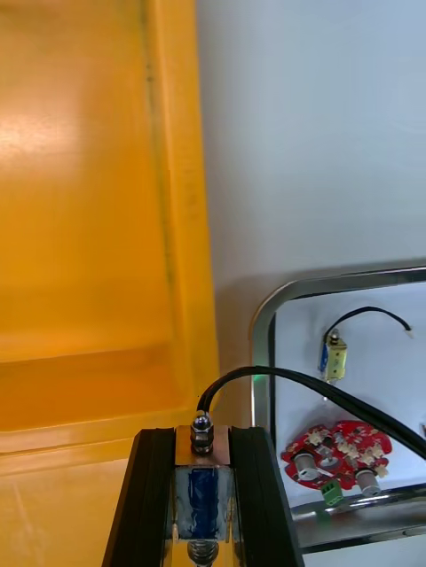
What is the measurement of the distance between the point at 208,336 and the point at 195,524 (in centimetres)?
9.7

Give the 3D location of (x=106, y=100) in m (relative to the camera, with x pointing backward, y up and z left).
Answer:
(-0.201, 0.101, 0.057)

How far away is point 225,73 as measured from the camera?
0.205 m

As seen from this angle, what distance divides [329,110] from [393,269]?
4.33 inches

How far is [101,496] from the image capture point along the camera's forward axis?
0.950 ft

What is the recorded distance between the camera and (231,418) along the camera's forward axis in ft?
0.923

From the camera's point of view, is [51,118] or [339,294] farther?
[339,294]

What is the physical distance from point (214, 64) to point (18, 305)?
196 mm

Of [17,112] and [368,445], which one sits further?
[368,445]

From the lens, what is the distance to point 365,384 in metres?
0.285

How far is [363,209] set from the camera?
24.1cm

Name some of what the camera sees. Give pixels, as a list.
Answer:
- black cable (303,383)

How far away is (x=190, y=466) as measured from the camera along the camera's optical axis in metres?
0.087

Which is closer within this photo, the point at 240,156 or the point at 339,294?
the point at 240,156

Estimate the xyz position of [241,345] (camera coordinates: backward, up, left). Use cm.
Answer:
(-26.1, -5.3, -2.8)

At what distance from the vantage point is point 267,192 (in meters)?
0.229

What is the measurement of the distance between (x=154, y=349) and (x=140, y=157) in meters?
0.132

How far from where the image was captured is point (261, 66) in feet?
0.675
